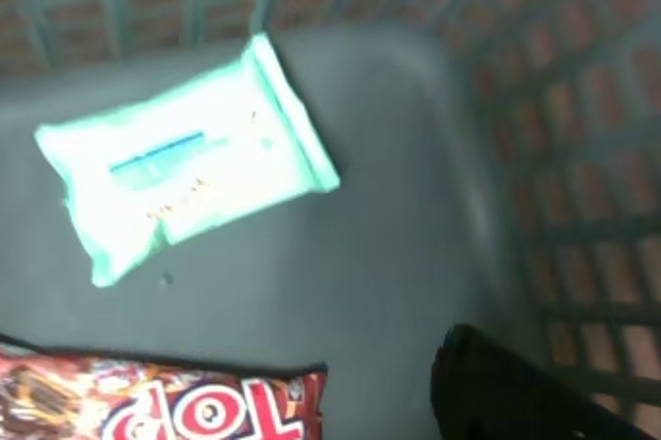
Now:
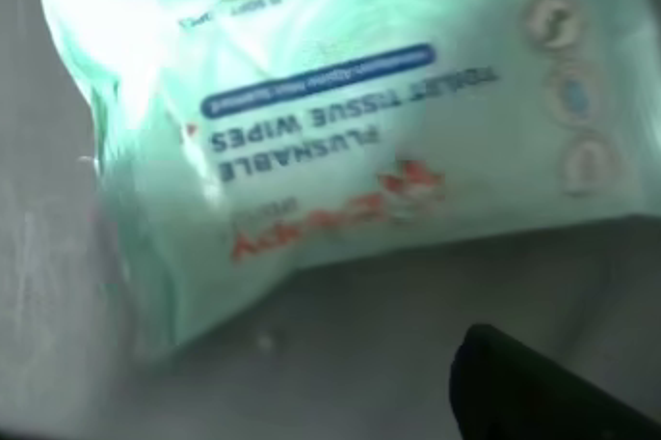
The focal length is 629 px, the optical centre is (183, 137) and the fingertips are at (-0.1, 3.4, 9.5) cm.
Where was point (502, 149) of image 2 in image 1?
[240, 170]
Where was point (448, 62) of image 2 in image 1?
[209, 136]
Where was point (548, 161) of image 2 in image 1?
[262, 172]
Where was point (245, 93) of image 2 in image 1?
[125, 160]
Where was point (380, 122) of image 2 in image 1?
[184, 165]
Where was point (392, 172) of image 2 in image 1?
[193, 186]
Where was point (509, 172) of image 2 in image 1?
[246, 179]
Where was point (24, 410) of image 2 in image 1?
[46, 332]
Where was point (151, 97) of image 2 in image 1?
[86, 168]
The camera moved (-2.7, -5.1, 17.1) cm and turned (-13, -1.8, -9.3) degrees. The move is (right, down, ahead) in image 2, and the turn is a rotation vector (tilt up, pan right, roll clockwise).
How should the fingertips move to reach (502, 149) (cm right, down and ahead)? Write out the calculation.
Same point in image 1: (240, 170)
Lens distortion: small
Corrected for the turn = (240, 170) rotated by (13, 1.8, 9.3) degrees = (266, 37)
Disparity in x = 266 - 502 = -236 px
Pixels from centre = 266 - 183 = 83 px
Depth = (focal length * move right - pixels from centre * move ahead) / disparity = (629 * (-2.7) - 83 * 17.1) / (-236) = (-1698.3 - 1419.3) / (-236) = -3117.6 / (-236) = 13.2 cm
Right of the camera = (x - centre x) * depth / focal length = (502 - 183) * 13.2 / 629 = 6.7 cm
Down from the camera = (y - centre y) * depth / focal length = (149 - 137) * 13.2 / 629 = 0.3 cm
Offset = (right, down, depth) - fingertips = (6.7, 0.3, 13.2) - (-0.1, 3.4, 9.5) = (6.8, -3.1, 3.7) cm
Would the fingertips close on that exact spot? no
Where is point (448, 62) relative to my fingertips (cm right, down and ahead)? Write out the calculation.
Same point in image 1: (209, 136)
Lens distortion: small
Corrected for the turn = (209, 136) rotated by (13, 1.8, 9.3) degrees = (241, -3)
Disparity in x = 241 - 448 = -207 px
Pixels from centre = 241 - 183 = 58 px
Depth = (focal length * move right - pixels from centre * move ahead) / disparity = (629 * (-2.7) - 58 * 17.1) / (-207) = (-1698.3 - 991.8) / (-207) = -2690.1 / (-207) = 13.0 cm
Right of the camera = (x - centre x) * depth / focal length = (448 - 183) * 13.0 / 629 = 5.5 cm
Down from the camera = (y - centre y) * depth / focal length = (62 - 137) * 13.0 / 629 = -1.6 cm
Offset = (right, down, depth) - fingertips = (5.5, -1.6, 13.0) - (-0.1, 3.4, 9.5) = (5.6, -5.0, 3.5) cm
Would the fingertips close on that exact spot? no
